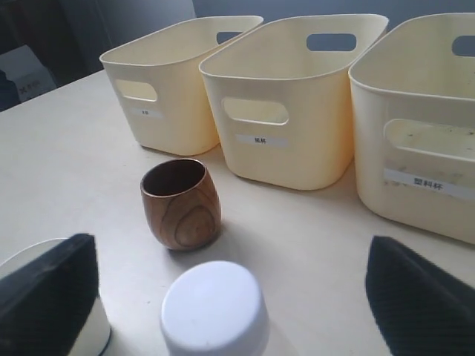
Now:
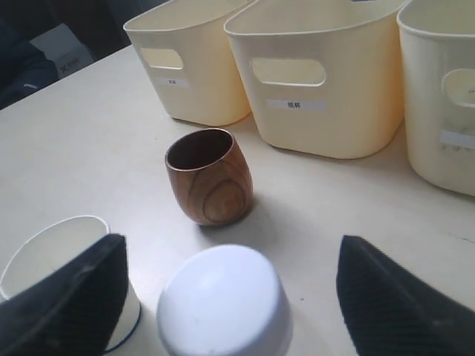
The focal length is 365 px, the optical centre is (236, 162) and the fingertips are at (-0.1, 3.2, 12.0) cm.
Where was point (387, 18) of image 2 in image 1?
[340, 72]
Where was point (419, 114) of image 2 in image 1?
[366, 154]
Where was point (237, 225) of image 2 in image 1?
[205, 250]
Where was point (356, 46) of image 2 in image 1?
[315, 94]
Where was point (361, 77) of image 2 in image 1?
[319, 120]
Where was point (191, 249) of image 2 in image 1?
[162, 273]
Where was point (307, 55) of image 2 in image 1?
[273, 99]
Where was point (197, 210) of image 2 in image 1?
[169, 234]
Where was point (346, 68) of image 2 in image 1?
[307, 112]
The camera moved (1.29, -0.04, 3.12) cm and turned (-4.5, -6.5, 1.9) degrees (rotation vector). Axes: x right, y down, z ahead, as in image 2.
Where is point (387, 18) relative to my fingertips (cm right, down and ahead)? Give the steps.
Match in image 1: (340, 72)
Lens distortion: small, but the shift is too small to rely on once the turn is undone
Estimated depth ~ 28.7 cm
Right of the camera = (x - centre x) * depth / focal length = (387 - 236) * 28.7 / 365 = 11.9 cm
Down from the camera = (y - centre y) * depth / focal length = (18 - 162) * 28.7 / 365 = -11.3 cm
Offset = (right, down, depth) - fingertips = (11.9, -11.3, 28.7) - (-0.1, 3.2, 12.0) = (12.0, -14.5, 16.7) cm
Between the fingers? no
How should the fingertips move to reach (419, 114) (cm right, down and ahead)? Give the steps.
Match in image 1: (366, 154)
Lens distortion: small
With the camera's turn undone = (366, 154) rotated by (4.5, 6.5, -1.9) degrees = (415, 119)
Shift in y = 119 - 114 = 5 px, too small to triangulate
Estimated depth ~ 28.7 cm
Right of the camera = (x - centre x) * depth / focal length = (419 - 236) * 28.7 / 365 = 14.4 cm
Down from the camera = (y - centre y) * depth / focal length = (114 - 162) * 28.7 / 365 = -3.8 cm
Offset = (right, down, depth) - fingertips = (14.4, -3.8, 28.7) - (-0.1, 3.2, 12.0) = (14.5, -7.0, 16.7) cm
Between the fingers? no
